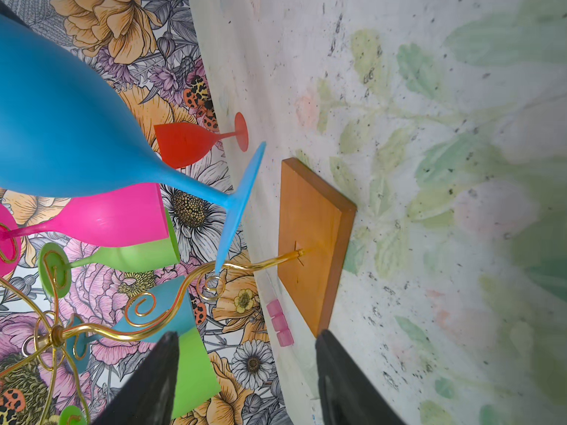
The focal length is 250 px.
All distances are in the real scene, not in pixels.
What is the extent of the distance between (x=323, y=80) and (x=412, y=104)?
0.337 feet

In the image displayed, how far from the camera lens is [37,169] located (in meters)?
0.099

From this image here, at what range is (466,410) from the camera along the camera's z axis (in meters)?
0.213

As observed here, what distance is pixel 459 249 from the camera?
18.4 centimetres

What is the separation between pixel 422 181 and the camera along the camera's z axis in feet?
0.636

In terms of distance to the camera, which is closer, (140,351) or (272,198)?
(272,198)

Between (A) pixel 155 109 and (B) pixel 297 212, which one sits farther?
(A) pixel 155 109

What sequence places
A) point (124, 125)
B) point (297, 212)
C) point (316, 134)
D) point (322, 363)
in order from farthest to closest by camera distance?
point (297, 212), point (316, 134), point (124, 125), point (322, 363)

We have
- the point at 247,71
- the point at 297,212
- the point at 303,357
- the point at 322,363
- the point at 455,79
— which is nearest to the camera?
the point at 322,363

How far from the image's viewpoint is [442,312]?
207mm

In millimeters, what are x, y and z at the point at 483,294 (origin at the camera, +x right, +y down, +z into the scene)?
(124, 48, 178)

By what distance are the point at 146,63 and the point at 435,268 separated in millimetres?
760

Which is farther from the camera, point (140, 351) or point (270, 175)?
point (140, 351)

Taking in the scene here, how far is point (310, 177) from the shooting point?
299mm

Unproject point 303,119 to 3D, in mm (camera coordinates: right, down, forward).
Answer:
(22, -105, 305)

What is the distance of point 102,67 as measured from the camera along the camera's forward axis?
578mm

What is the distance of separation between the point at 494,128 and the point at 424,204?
60 millimetres

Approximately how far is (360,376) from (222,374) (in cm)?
74.0

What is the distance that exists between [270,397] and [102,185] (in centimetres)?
81.3

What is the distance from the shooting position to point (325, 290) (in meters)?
0.316

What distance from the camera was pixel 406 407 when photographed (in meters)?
0.272

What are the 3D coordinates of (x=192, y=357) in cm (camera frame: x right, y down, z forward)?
(-11.3, 16.6, 29.7)

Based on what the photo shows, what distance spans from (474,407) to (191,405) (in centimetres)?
27.5
